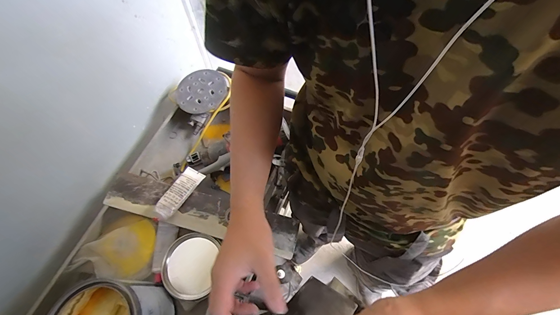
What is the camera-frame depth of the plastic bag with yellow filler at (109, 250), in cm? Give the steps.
Opposite edges: (68, 267), (150, 267)
True size parallel to the image plane ≈ 19.7 cm
Size in the image = 150 - 68 = 82 px
Focal length ≈ 270 px
Distance from the camera = focal length · true size / size in the image = 270 · 19.7 / 82 = 64.9 cm
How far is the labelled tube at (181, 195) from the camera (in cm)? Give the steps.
Opposite edges: (197, 171), (158, 218)
True size parallel to the image plane ≈ 14.7 cm
Size in the image = √((197 - 158)² + (218 - 171)²) = 61 px
Distance from the camera = focal length · true size / size in the image = 270 · 14.7 / 61 = 65.1 cm
